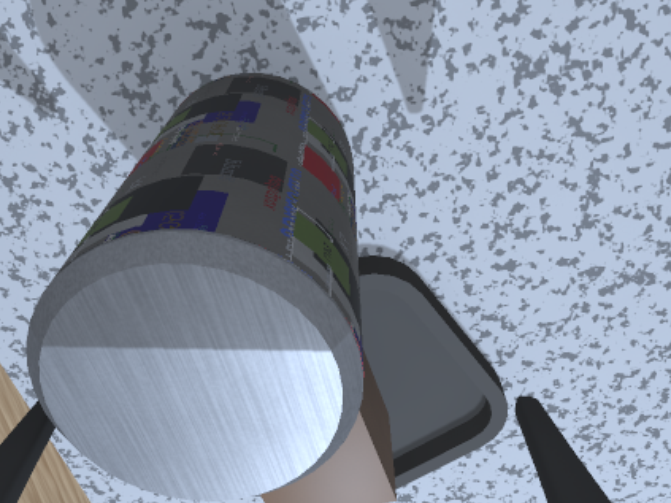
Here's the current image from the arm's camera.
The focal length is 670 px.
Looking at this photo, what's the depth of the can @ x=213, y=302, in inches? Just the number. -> 4.5
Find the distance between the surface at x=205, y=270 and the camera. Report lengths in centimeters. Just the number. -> 11.2
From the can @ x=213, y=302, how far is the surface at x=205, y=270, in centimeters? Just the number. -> 0.6
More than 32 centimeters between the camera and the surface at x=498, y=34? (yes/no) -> no
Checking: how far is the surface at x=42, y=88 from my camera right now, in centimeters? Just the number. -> 22.1
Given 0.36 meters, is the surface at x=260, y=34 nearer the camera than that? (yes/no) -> yes
